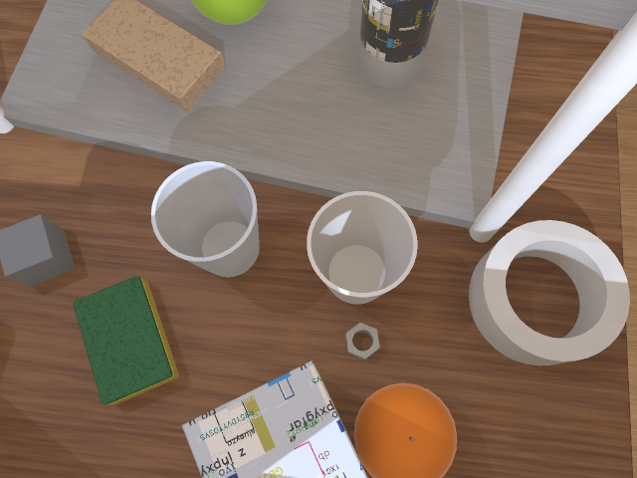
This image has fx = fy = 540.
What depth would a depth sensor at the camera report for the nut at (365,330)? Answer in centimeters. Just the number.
44.4
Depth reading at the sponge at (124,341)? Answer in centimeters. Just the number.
43.6
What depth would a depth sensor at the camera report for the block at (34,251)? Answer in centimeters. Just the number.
44.4
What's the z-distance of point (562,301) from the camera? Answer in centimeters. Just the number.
46.0
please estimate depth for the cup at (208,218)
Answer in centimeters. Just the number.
46.9
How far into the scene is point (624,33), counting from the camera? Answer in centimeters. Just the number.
22.3
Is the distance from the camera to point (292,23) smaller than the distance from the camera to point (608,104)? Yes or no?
no
